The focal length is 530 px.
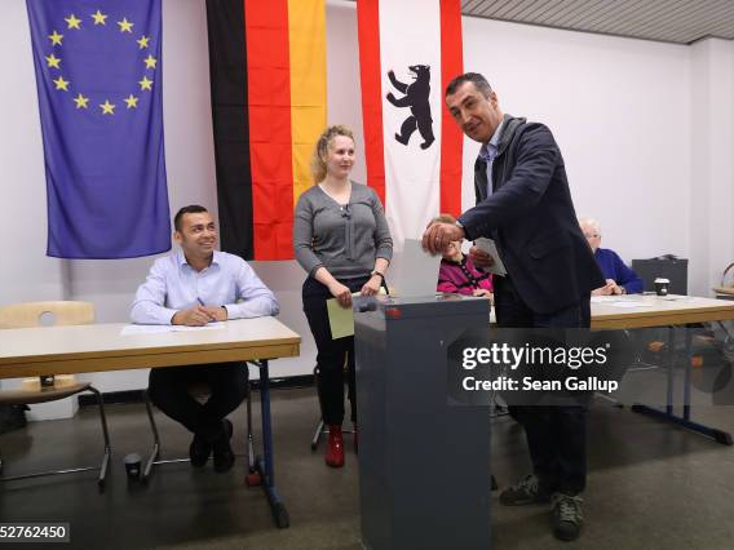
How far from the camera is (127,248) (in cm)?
314

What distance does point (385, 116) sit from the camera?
3522mm

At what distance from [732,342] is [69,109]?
4.76m

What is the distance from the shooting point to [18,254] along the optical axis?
3163 millimetres

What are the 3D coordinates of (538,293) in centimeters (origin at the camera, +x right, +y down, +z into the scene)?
(55, 6, 171)

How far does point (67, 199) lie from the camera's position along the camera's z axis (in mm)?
3025

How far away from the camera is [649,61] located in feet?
15.6

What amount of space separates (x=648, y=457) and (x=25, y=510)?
8.66 ft

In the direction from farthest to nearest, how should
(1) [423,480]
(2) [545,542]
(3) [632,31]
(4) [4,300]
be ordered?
(3) [632,31] > (4) [4,300] > (2) [545,542] > (1) [423,480]

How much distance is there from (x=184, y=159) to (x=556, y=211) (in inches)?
104

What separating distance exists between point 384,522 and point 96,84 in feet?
9.23

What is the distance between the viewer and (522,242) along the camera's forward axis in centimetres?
172

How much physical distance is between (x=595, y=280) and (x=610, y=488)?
947 millimetres

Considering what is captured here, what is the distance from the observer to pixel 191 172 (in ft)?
11.7

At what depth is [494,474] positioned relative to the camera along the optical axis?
2.29 metres

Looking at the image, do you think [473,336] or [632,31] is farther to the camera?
[632,31]

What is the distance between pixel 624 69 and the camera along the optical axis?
15.4ft

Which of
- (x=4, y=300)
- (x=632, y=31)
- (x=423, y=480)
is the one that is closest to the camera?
(x=423, y=480)

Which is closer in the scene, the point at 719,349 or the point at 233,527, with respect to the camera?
the point at 233,527

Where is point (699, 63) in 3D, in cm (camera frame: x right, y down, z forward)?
(305, -194, 484)

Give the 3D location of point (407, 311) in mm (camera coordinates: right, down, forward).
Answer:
(105, 95, 1370)

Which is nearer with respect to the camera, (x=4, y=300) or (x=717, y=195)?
(x=4, y=300)

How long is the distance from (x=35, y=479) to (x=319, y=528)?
1373 mm
